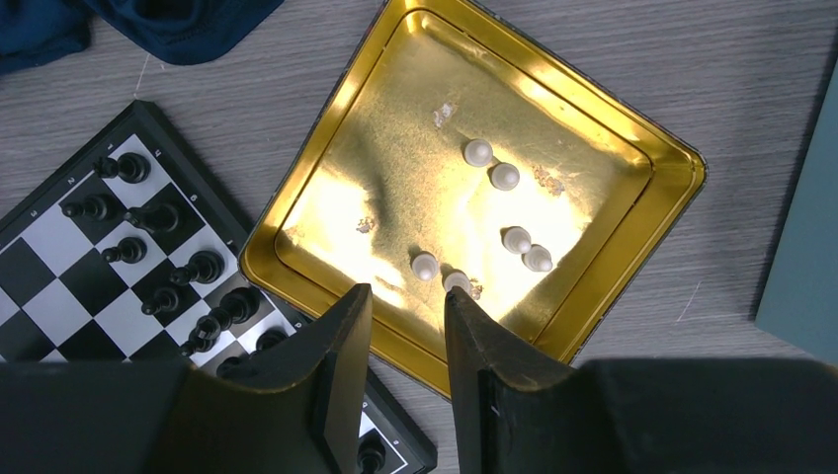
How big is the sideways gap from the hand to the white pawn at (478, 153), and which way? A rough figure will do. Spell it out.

Right by four centimetres

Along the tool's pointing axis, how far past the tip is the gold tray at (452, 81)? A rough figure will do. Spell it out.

Fourteen centimetres

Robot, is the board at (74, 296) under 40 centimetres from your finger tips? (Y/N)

Y

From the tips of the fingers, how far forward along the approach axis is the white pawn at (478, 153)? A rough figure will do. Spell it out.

Eleven centimetres

